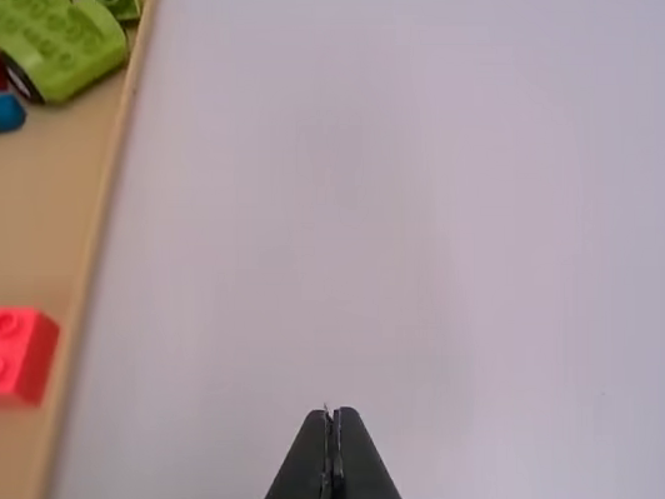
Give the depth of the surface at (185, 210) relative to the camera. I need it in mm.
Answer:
228 mm.
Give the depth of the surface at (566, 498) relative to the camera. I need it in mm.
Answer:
169 mm.
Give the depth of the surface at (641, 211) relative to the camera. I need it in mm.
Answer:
233 mm.
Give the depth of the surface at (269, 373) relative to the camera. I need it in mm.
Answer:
189 mm.
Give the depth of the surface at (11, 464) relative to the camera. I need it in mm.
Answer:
160 mm.
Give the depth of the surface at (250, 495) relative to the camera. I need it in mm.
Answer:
167 mm.
